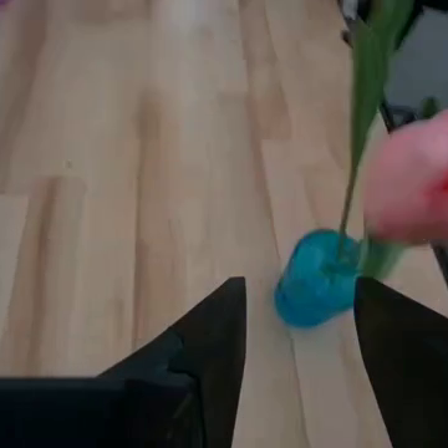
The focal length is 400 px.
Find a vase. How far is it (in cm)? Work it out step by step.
Position in the image: (315, 291)
Opposite edges: (310, 326), (324, 230)
Apparent span = √((324 − 310)² + (326 − 230)²) = 97 px
Actual span ≈ 8.3 cm
Distance from the camera = focal length × actual span / apparent span = 400 × 8.3 / 97 = 34.2 cm
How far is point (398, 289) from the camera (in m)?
0.435
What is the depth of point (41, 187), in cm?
37.2
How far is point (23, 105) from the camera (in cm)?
41.2
